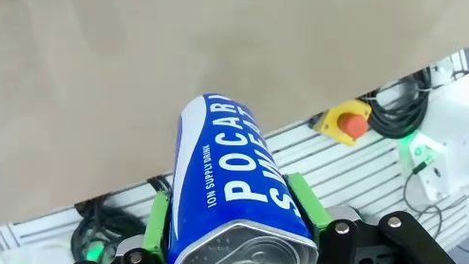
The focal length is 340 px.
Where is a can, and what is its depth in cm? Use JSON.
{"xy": [243, 254], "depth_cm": 9.5}
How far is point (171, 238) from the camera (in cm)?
10.6
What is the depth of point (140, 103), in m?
0.446
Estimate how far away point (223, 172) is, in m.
0.118
